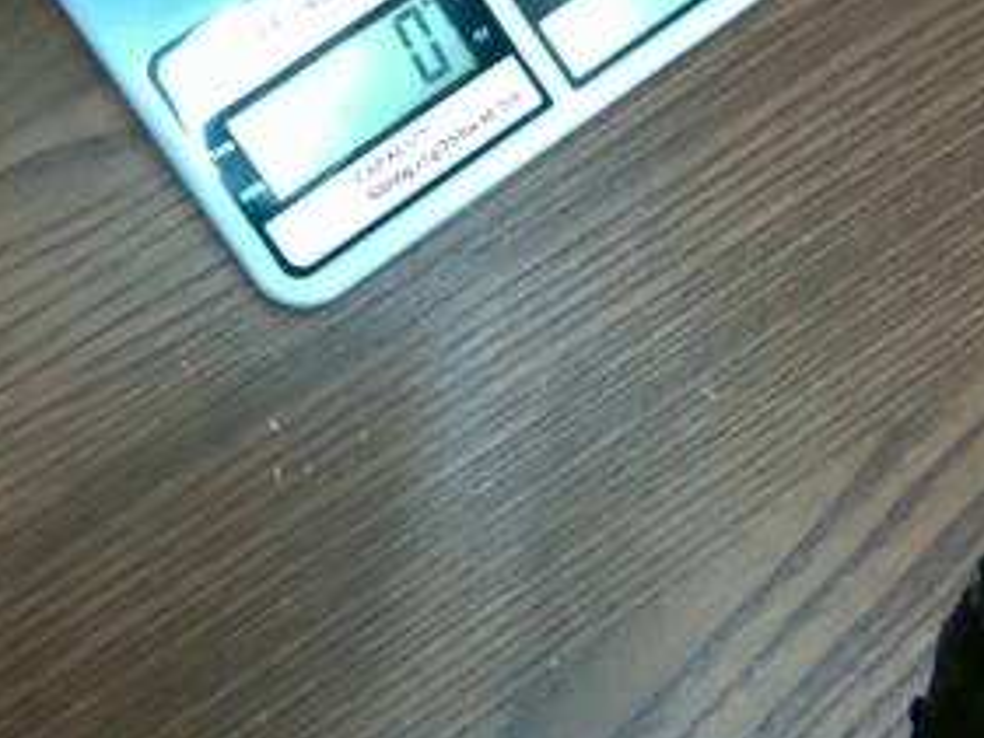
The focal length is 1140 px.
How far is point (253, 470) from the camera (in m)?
0.246
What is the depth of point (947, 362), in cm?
26.3
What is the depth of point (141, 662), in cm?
23.9
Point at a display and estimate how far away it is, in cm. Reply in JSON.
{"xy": [400, 57], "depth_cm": 24.0}
